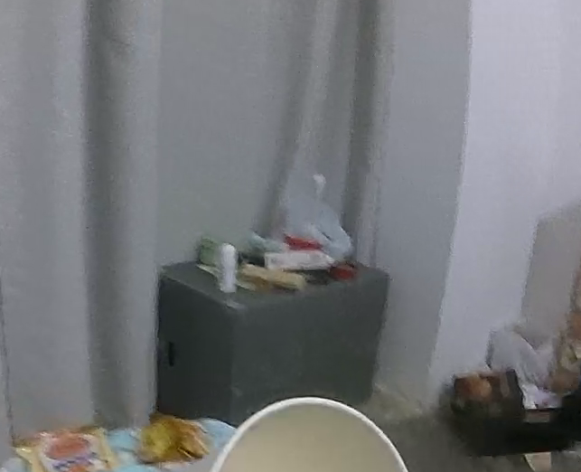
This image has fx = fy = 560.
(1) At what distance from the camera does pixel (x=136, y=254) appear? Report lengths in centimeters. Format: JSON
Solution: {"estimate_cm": 118.7}
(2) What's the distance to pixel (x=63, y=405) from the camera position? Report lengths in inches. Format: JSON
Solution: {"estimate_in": 43.8}
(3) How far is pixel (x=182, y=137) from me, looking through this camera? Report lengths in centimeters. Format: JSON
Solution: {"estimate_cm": 133.9}
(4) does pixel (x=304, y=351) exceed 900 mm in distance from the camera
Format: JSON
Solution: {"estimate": true}
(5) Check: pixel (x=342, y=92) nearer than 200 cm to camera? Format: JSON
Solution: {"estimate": true}
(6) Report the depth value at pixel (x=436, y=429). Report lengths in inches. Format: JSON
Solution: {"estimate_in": 58.6}
